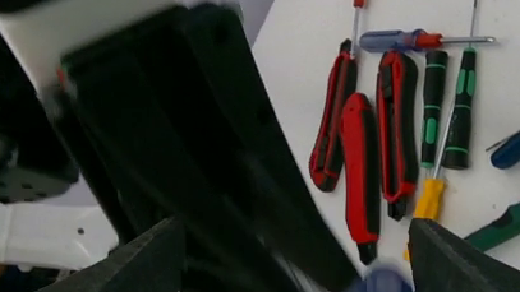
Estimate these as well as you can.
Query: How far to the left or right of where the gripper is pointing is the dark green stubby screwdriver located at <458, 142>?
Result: 12.2 centimeters to the right
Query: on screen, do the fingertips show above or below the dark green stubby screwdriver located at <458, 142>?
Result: below
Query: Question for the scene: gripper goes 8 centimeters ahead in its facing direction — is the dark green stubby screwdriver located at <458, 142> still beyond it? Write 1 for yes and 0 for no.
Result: 1
